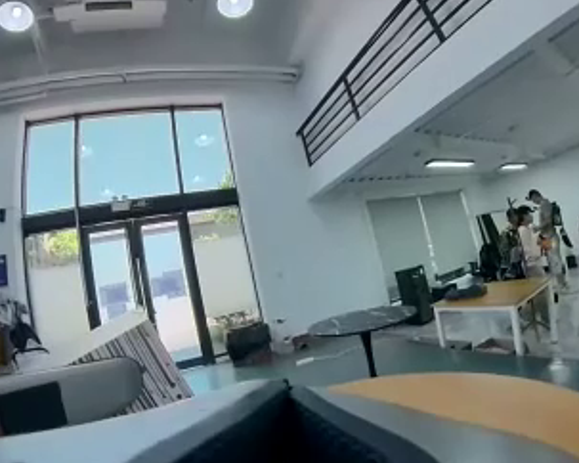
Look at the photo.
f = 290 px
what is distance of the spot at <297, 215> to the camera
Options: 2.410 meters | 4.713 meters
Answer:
4.713 meters
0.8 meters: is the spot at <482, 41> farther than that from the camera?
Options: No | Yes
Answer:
Yes
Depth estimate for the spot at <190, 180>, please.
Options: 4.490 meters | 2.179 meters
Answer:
4.490 meters
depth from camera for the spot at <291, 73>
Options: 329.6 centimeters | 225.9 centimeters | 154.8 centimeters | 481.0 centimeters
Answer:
481.0 centimeters
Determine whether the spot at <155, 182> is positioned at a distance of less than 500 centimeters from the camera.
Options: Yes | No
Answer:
Yes
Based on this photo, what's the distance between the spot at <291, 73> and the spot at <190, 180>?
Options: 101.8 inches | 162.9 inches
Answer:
101.8 inches
